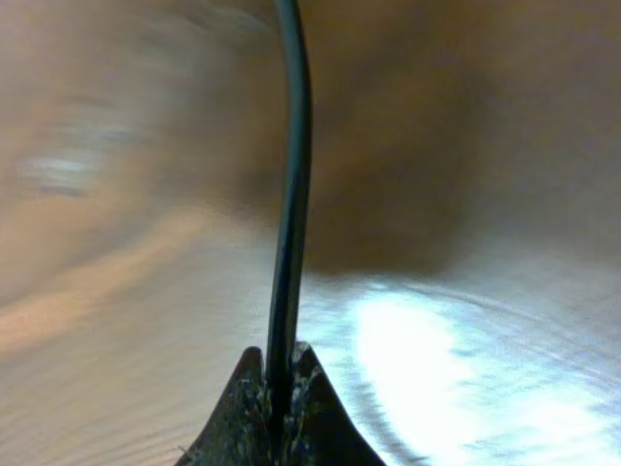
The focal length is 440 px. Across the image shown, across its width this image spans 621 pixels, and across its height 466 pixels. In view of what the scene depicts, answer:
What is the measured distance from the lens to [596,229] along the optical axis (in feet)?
0.319

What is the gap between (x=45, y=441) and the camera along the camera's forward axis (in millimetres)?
155

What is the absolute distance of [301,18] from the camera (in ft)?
0.308

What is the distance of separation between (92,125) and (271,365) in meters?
0.079

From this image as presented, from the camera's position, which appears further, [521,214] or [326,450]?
[521,214]

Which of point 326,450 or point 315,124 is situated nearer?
point 326,450

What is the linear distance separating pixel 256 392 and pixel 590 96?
8.4 centimetres

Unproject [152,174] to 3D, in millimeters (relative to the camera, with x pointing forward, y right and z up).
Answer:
(112, -42, 16)

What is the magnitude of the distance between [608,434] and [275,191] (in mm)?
98

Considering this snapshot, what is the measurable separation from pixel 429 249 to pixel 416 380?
1.41 inches

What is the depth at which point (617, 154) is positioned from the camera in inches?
3.62

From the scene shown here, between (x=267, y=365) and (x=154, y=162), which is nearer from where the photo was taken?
(x=267, y=365)

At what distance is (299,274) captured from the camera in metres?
0.112

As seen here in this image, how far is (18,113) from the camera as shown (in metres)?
0.114

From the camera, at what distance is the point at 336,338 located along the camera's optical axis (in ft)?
0.382

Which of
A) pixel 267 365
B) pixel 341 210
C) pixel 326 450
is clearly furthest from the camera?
pixel 341 210

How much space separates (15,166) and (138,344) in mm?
65

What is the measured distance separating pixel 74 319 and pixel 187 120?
0.077 m

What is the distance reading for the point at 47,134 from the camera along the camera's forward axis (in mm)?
114

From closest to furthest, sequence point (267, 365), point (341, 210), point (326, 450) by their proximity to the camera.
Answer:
point (326, 450) < point (267, 365) < point (341, 210)

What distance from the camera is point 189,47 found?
10.0 centimetres

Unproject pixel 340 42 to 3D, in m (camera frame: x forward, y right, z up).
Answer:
(0.094, 0.006, 0.041)

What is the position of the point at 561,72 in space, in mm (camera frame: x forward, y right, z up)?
(89, 48, 31)
